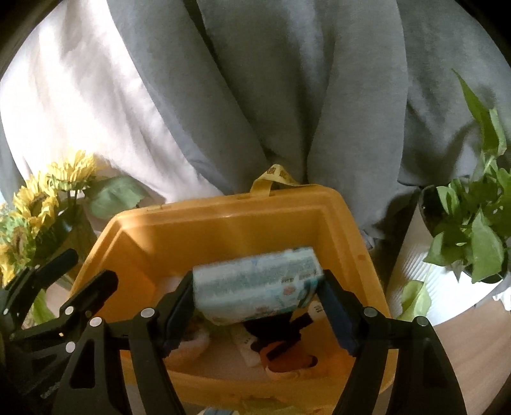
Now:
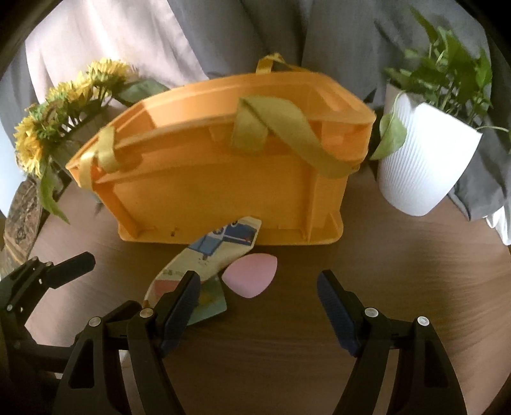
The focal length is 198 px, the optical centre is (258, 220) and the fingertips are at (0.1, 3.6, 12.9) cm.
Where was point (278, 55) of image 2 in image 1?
[280, 170]
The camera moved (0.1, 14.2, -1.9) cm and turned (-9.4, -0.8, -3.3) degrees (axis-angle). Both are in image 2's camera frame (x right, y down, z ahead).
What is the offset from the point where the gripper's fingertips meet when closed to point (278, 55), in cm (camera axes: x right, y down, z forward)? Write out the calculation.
Same point in image 1: (280, 170)
Lens distortion: too large to triangulate
Depth ≈ 19.5 cm
Right of the camera ≈ 2.8 cm
Down from the camera ≈ -22.1 cm
Offset = (right, down, depth) - fingertips = (2.8, -22.1, 19.5) - (0.1, 3.6, 12.9) = (2.7, -25.7, 6.6) cm
If I closed now, would that point be between the fingertips? no
